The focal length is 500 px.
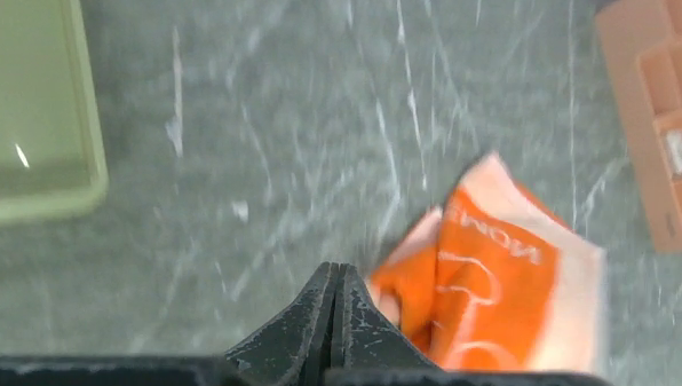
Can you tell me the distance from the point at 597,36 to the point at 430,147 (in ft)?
1.109

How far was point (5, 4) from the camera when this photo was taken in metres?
0.361

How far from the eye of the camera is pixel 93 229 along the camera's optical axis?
1.156 feet

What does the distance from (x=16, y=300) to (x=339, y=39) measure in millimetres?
338

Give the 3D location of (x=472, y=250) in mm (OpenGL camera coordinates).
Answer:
(122, -53, -454)

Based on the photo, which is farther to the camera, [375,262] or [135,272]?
[375,262]

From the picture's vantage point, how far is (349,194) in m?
0.441

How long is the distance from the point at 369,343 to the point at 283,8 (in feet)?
1.399

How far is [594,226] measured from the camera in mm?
559

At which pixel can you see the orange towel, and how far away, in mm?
(500, 281), 454 mm

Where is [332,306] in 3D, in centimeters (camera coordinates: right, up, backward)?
(-0.2, -2.4, -10.4)

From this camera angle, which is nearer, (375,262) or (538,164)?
(375,262)

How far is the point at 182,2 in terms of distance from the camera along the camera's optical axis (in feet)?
1.385

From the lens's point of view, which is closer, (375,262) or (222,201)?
(222,201)

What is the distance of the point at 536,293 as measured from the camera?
46.7cm

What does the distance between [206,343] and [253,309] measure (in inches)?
1.65

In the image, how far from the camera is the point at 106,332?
1.115 ft

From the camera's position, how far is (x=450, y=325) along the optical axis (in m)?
0.422
